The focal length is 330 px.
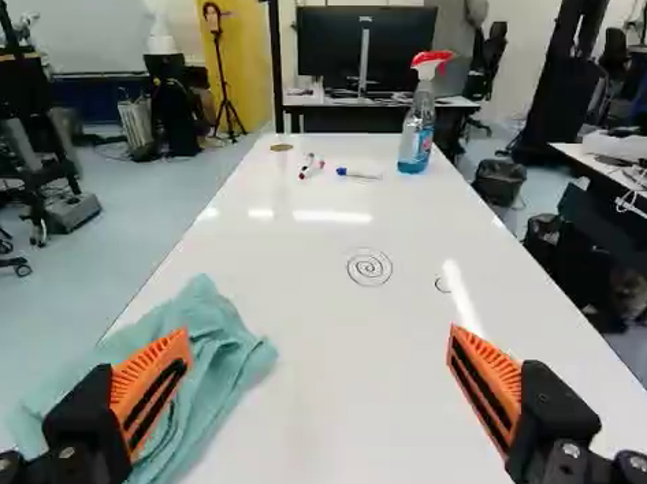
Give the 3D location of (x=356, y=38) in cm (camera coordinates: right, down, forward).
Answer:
(17.8, -109.4, 185.1)

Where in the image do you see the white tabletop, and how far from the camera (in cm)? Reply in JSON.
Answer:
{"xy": [330, 468], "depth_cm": 24.6}

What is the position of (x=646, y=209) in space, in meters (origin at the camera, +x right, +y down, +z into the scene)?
(0.735, -0.071, 0.755)

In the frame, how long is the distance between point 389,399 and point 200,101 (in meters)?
4.096

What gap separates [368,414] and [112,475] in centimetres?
22.7

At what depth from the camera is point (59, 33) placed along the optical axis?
395.0 centimetres

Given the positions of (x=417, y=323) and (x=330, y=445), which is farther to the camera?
(x=417, y=323)

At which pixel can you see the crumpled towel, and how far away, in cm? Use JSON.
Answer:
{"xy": [219, 346], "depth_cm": 31.9}

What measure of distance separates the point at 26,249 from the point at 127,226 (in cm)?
58.7

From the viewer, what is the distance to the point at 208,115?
13.604 feet

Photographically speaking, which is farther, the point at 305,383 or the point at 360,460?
the point at 305,383

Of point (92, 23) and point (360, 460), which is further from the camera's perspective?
point (92, 23)

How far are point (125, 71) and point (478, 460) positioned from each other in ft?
17.736

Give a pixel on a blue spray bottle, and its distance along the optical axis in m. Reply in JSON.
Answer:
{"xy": [416, 126], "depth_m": 0.820}

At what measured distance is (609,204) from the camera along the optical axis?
0.888 metres

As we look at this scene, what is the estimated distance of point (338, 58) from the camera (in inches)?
75.63

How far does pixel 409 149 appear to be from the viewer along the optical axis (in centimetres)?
85.4

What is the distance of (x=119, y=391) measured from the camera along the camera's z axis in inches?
4.76

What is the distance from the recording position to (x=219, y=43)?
3598mm

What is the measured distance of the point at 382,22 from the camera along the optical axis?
179.5 cm

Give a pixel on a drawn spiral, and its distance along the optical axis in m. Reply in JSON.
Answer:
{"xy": [368, 268], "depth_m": 0.502}

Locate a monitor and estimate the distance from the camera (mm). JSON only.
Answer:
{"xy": [365, 45], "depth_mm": 1868}
